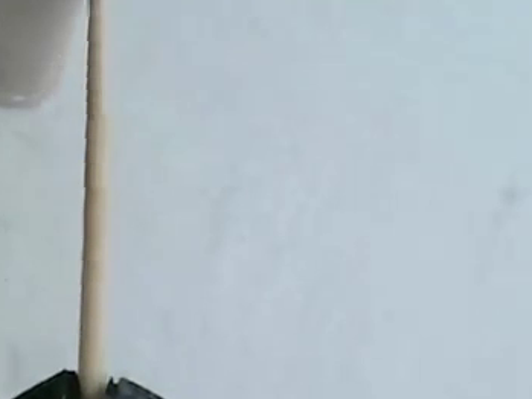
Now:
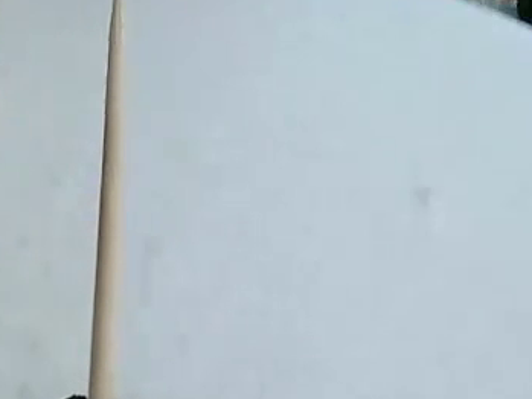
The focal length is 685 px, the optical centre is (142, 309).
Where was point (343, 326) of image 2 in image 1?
[409, 360]
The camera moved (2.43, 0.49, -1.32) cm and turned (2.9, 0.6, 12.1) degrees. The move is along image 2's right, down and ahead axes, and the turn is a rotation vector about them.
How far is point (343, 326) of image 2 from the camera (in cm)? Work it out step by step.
Match in image 1: (409, 360)
Lens distortion: small
With the camera's turn undone = (409, 360) rotated by (-2.9, -0.6, -12.1) degrees = (410, 338)
Shift in x = 410 - 343 = 67 px
Pixels from centre = 410 - 142 = 268 px
Depth = (focal length × move right - pixels from centre × move ahead) / shift = (685 × 2.43 - 268 × (-1.32)) / 67 = (1664.55 - (-353.76)) / 67 = 2018.31 / 67 = 30.1 cm
